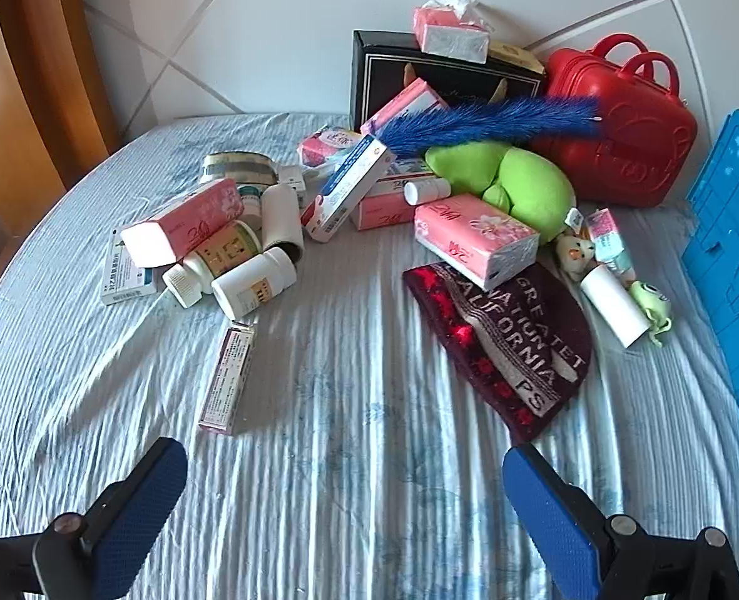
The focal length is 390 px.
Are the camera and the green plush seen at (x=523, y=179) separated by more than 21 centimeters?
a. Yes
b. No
a
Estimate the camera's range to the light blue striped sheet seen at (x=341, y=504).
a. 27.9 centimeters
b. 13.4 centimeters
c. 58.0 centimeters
a
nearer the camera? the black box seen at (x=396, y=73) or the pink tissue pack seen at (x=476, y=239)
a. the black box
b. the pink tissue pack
b
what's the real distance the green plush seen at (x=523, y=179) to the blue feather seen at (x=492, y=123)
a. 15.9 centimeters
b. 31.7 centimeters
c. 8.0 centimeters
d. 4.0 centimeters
c
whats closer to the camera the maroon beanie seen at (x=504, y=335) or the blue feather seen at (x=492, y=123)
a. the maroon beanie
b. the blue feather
a
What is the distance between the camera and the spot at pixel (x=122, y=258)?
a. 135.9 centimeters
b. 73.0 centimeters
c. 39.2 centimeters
c
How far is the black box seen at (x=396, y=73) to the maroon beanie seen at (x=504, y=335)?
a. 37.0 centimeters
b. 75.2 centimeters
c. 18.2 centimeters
a
